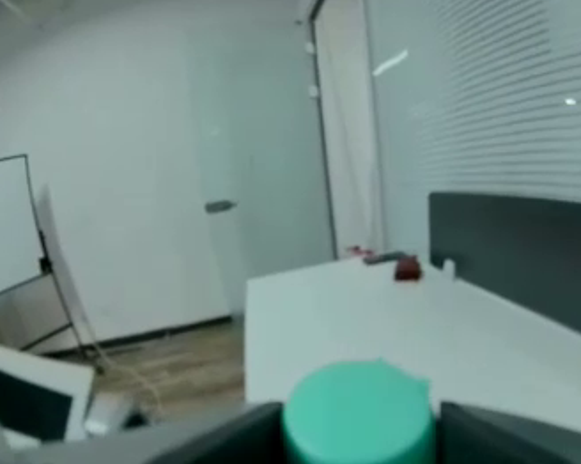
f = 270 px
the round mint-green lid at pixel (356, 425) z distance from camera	6.9 centimetres
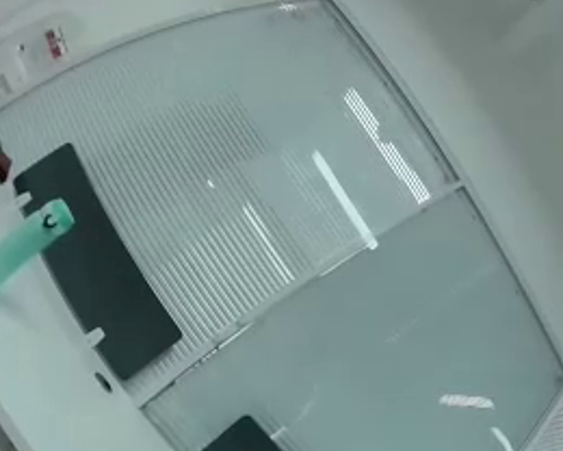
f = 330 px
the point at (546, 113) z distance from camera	182.6 centimetres
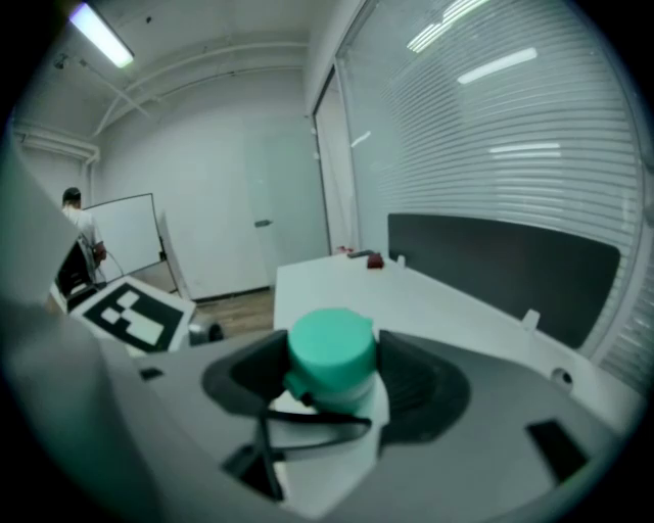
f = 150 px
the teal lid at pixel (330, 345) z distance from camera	8.1 centimetres
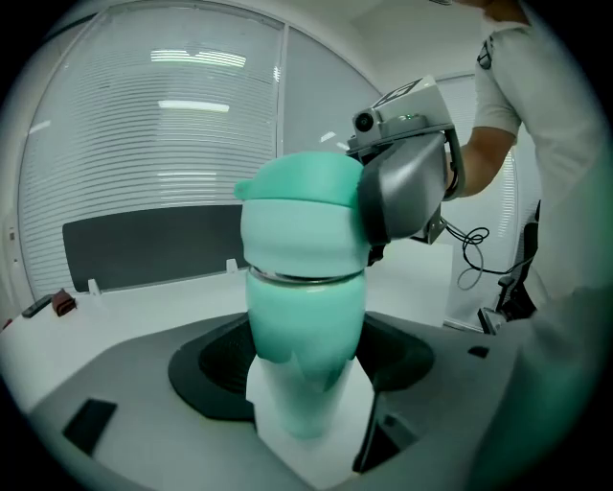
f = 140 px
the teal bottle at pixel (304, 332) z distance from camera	5.2 centimetres
